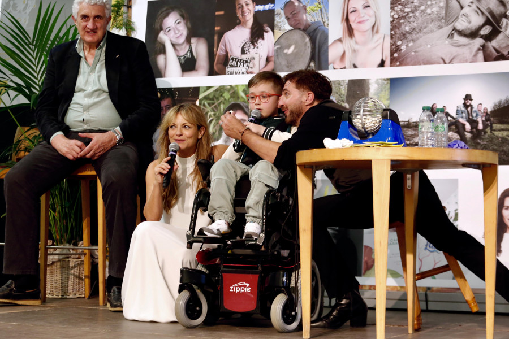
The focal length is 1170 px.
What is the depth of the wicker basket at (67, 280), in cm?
778.1
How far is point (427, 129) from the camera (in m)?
5.37
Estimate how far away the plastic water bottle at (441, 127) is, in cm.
528.1
